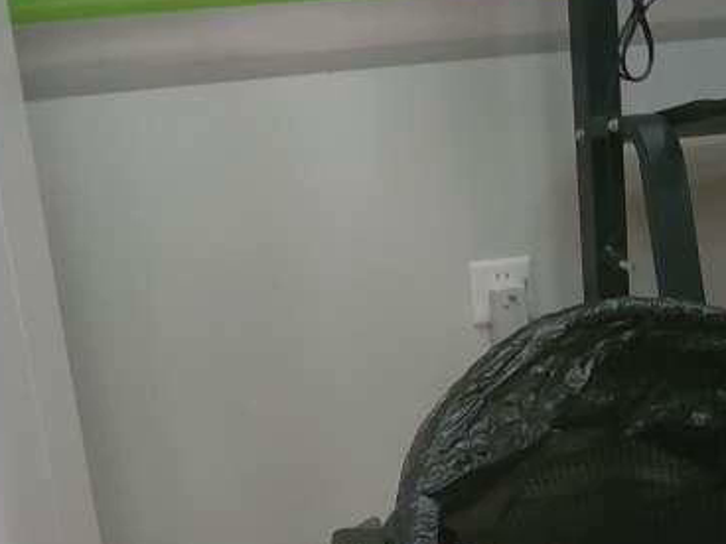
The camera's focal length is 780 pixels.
Tell me the distance from the camera to pixel column 389, row 190. Answer: Roughly 1017 mm
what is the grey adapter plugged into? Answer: the white wall outlet
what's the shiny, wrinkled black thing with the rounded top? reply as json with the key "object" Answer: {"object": "black plastic bag"}
Which is further into the scene, the trash bin located at column 709, row 472 or pixel column 10, row 361? Answer: Pixel column 10, row 361
Find the distance between the trash bin located at column 709, row 472 and pixel column 245, row 184. Answer: Roughly 782 mm
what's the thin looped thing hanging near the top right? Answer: a black cable
